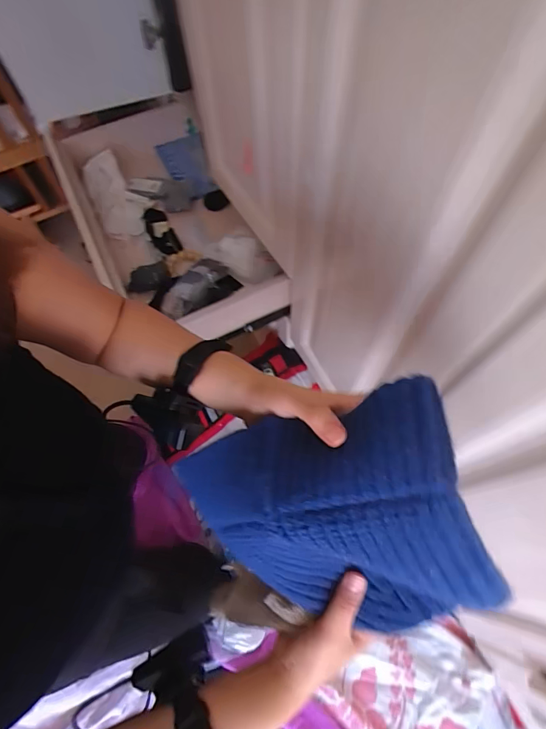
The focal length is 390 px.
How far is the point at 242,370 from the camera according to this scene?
36.0 cm

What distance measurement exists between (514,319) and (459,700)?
76.6cm

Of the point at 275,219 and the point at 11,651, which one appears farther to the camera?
the point at 275,219

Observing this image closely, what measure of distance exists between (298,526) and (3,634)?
1.367 feet

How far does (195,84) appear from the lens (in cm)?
82.9

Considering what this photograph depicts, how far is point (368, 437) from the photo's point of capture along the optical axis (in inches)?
10.28

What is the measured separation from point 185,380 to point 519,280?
298 mm

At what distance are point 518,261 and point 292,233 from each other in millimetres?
555

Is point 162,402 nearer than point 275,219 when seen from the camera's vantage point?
Yes

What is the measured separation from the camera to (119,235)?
97.9 centimetres

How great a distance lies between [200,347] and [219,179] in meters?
0.638

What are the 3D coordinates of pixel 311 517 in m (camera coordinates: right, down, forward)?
(0.026, 0.106, 0.270)

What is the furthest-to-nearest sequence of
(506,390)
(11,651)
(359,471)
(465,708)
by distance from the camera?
(465,708) → (11,651) → (506,390) → (359,471)

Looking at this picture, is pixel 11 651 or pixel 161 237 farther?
pixel 161 237

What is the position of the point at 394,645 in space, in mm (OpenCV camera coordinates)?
(233, 540, 749)

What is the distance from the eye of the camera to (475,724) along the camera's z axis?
692mm

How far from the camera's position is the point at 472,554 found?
236 millimetres

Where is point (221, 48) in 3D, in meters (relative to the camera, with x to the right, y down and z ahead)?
(-0.095, -0.577, 0.713)

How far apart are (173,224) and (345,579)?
0.905 meters

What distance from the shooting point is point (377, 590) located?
336mm

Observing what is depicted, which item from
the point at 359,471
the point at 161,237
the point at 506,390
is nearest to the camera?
the point at 359,471

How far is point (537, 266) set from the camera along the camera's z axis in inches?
11.25

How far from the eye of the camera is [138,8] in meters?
0.822
